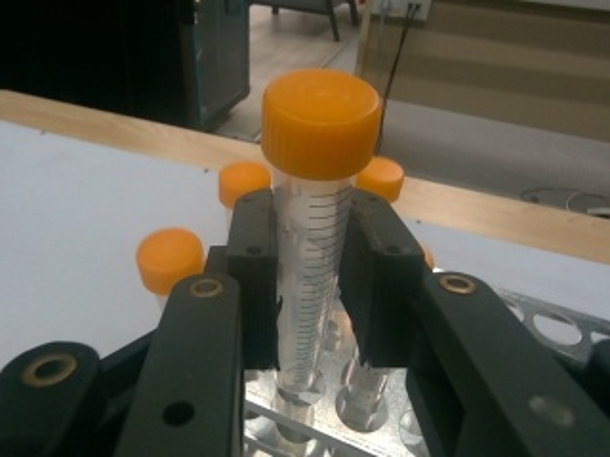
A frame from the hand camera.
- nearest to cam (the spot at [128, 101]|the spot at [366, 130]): The spot at [366, 130].
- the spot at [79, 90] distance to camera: 134 centimeters.
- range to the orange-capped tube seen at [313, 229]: 8 centimeters.
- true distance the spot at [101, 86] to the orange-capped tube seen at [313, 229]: 149 centimeters.
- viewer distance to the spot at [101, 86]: 132 centimeters.
